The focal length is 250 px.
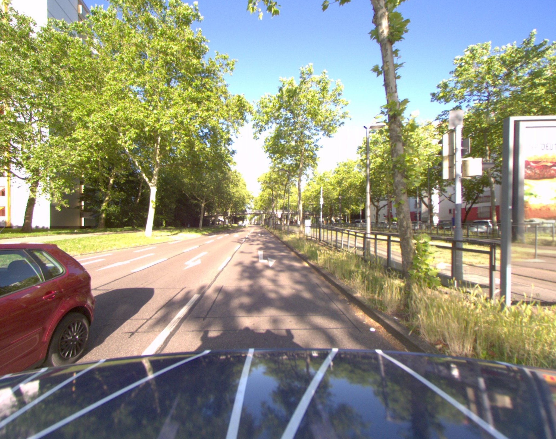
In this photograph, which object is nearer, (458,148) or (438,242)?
(458,148)

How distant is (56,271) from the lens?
259cm

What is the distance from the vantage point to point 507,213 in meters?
3.62

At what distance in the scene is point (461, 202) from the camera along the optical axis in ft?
19.5

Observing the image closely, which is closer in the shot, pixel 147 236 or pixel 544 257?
pixel 544 257

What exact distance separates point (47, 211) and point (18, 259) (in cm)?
4142

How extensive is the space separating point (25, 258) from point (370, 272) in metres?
7.36

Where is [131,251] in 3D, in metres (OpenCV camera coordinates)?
(-9.61, 2.05, 14.90)

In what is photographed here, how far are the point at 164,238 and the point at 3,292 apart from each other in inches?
832

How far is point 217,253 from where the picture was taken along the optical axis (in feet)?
44.5

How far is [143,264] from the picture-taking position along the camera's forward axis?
1012 centimetres

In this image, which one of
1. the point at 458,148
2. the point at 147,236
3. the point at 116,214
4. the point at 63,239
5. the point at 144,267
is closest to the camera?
the point at 458,148

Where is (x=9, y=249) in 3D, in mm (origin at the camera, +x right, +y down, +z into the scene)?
(-13503, 1469, 10844)

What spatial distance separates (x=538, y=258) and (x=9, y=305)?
6.13 m

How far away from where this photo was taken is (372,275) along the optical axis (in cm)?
667

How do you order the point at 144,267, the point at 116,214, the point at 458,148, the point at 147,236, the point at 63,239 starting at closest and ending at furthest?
the point at 458,148, the point at 144,267, the point at 63,239, the point at 147,236, the point at 116,214

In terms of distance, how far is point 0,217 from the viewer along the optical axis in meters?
29.6

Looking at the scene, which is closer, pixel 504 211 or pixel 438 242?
pixel 504 211

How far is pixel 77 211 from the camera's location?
123 ft

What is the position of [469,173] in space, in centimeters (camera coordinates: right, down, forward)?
(410, -99, 595)

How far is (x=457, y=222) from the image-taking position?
5.93 m

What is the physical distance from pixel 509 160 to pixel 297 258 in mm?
8143

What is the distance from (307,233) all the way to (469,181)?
38.8 ft
